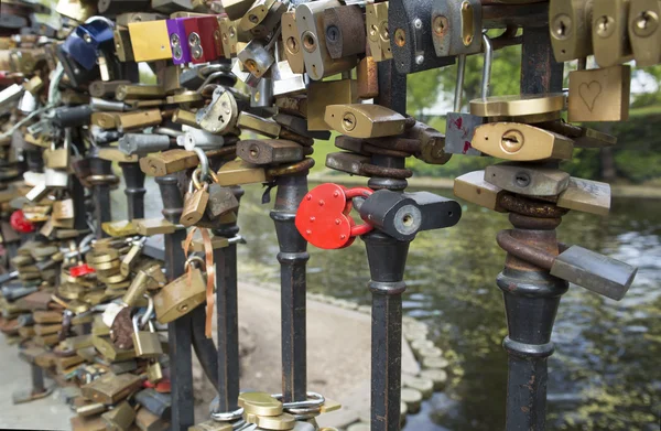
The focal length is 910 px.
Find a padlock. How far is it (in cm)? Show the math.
Location: (576, 267)
Endpoints: (498, 241), (630, 283)
Apparent span = √((630 − 498)² + (283 − 241)²) = 139 px
True span ≈ 8.7 cm
Depth = focal length × true span ÷ apparent span = 910 × 8.7 ÷ 139 = 57.0 cm
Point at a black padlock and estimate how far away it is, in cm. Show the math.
Location: (409, 213)
Endpoints: (359, 212), (461, 213)
Apparent span = √((461 − 359)² + (213 − 212)²) = 102 px
True span ≈ 7.2 cm
Depth = focal length × true span ÷ apparent span = 910 × 7.2 ÷ 102 = 64.2 cm
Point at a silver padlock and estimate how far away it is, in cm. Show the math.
Location: (464, 119)
Endpoints: (455, 153), (485, 34)
Apparent span = √((485 − 455)² + (153 − 34)²) = 123 px
True span ≈ 8.3 cm
Depth = focal length × true span ÷ apparent span = 910 × 8.3 ÷ 123 = 61.4 cm
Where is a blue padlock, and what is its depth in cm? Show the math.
Location: (88, 42)
Endpoints: (73, 58), (110, 22)
Apparent span = √((110 − 73)² + (58 − 22)²) = 52 px
True span ≈ 5.9 cm
Depth = focal length × true span ÷ apparent span = 910 × 5.9 ÷ 52 = 103.2 cm
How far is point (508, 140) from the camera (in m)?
0.569
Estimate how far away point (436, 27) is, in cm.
58.3
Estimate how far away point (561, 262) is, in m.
0.576
